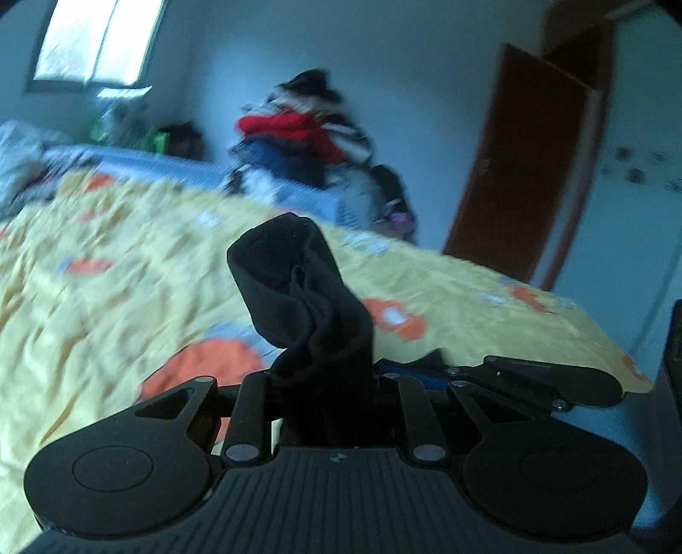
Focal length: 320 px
the yellow flowered bedspread seen at (107, 298) depth: 0.29 metres
point (314, 123) camera depth: 1.71 metres
point (535, 141) z distance from camera: 2.02 metres
point-to-point distance point (466, 38)–the yellow flowered bedspread seen at (107, 298): 2.86 metres
